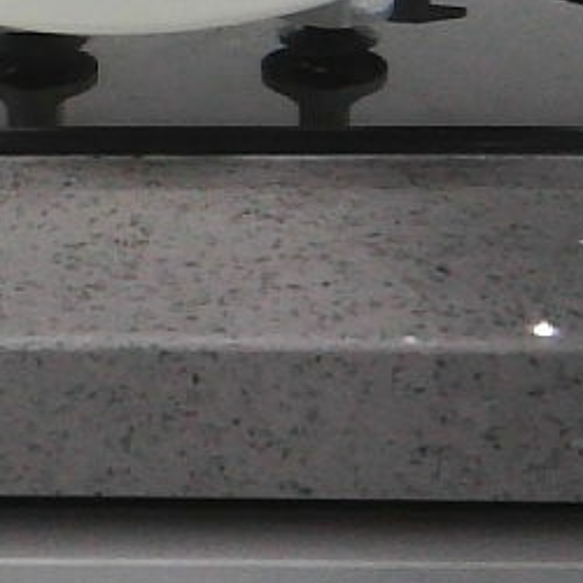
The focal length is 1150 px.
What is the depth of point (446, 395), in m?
0.236
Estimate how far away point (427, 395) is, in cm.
23.6
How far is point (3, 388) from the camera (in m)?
0.237
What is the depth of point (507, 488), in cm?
24.4
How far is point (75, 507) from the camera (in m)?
0.284
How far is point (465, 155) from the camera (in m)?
0.307
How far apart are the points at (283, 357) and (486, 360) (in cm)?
4.1
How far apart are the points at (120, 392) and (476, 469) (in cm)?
7.8
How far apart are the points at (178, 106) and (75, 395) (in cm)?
63.2
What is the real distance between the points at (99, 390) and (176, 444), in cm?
2.1
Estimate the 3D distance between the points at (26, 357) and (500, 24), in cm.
66.8
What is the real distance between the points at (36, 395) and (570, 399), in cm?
11.0
